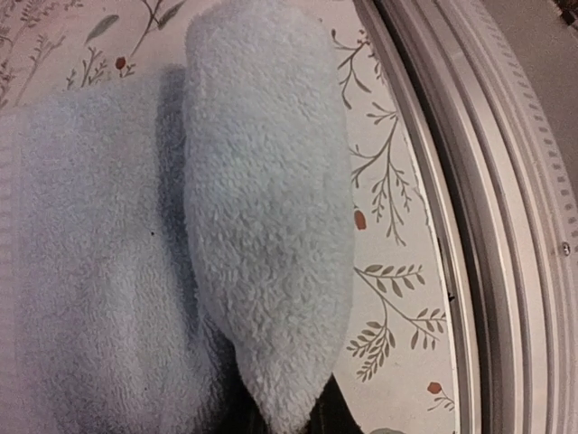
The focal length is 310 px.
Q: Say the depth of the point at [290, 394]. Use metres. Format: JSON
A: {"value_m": 0.064}
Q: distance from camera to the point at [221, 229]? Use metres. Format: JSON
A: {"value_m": 0.072}
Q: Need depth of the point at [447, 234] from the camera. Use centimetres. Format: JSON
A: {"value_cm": 14.6}
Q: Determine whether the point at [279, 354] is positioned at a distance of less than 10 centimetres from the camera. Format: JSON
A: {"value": true}
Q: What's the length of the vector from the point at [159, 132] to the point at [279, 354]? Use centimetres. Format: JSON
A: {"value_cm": 8.9}
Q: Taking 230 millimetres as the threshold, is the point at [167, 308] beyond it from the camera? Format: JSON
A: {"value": false}
